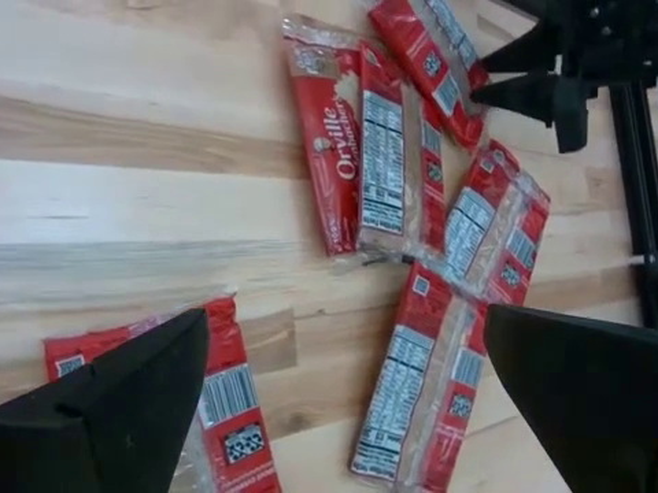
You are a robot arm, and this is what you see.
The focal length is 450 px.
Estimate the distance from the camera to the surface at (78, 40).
24.7 cm
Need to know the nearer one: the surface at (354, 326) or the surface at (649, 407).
The surface at (649, 407)
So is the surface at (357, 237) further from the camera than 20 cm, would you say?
Yes
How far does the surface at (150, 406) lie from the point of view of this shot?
7.3 cm
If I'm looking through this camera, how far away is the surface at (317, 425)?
31.9 cm
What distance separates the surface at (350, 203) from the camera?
33.4 cm
